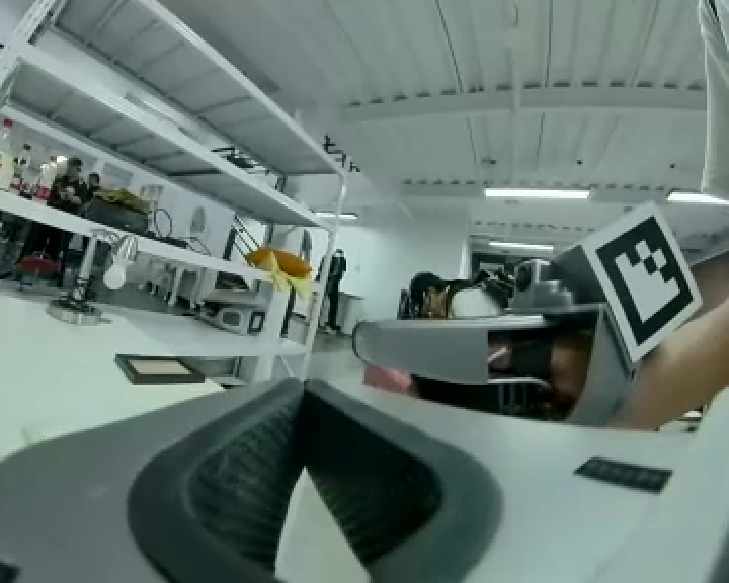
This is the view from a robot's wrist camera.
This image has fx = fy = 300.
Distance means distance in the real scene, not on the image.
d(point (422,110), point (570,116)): 1.33 m
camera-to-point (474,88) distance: 2.13 m
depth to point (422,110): 2.35 m
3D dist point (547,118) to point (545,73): 0.57 m
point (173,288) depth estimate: 3.46 m
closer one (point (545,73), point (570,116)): point (545,73)
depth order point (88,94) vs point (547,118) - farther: point (547,118)
